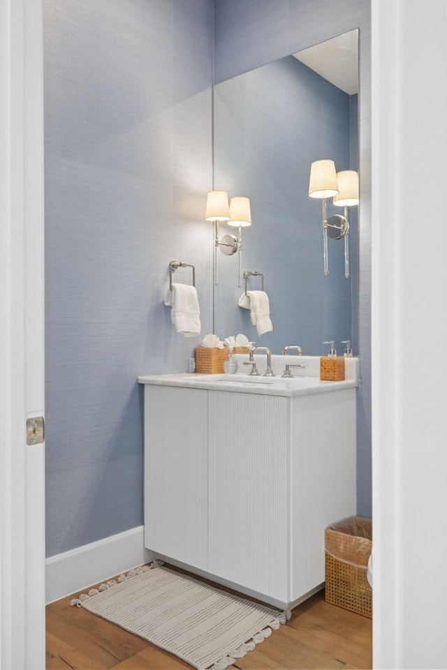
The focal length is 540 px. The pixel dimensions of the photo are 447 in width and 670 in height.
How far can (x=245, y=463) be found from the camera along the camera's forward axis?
7.00 feet

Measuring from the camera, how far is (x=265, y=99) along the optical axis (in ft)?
9.02

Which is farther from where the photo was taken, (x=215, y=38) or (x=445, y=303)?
(x=215, y=38)

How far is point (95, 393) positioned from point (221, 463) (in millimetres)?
632

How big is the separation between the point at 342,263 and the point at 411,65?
1.89 meters

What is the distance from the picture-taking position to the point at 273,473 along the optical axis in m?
2.04

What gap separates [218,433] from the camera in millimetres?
2230

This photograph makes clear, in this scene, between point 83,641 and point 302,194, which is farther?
point 302,194

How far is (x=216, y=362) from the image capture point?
2.79m

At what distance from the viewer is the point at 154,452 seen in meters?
2.52

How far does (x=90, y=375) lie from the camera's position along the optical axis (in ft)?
7.68

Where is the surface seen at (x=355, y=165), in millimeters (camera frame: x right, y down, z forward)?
(584, -754, 2385)

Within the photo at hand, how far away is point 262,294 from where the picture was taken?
109 inches

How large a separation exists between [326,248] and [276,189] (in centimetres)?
45

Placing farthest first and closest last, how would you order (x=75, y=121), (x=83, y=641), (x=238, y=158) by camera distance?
(x=238, y=158), (x=75, y=121), (x=83, y=641)

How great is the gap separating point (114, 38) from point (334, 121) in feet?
3.51

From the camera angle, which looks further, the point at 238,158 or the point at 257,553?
the point at 238,158

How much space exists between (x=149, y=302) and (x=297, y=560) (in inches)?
52.2

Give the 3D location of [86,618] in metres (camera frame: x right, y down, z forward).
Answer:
(-0.52, 1.08, 2.05)

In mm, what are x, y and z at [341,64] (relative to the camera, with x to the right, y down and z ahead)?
(535, -1222, 2430)

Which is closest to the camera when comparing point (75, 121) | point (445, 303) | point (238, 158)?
point (445, 303)

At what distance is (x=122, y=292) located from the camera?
2473 mm

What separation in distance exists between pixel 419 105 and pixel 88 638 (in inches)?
78.8
